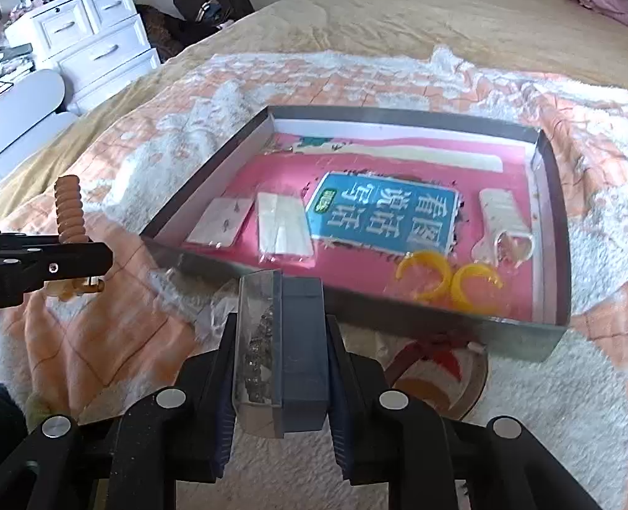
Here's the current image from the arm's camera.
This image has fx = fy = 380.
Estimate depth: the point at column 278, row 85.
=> Approx. 55.2 centimetres.
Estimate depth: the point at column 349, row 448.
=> Approx. 7.1 centimetres.
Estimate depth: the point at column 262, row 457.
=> Approx. 18.6 centimetres.
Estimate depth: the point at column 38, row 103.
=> Approx. 102.2 centimetres.
